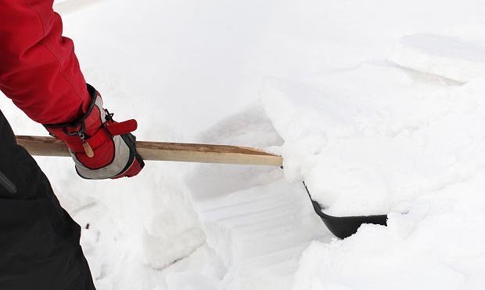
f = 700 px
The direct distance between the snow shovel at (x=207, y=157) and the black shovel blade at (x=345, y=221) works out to 0.33 m.
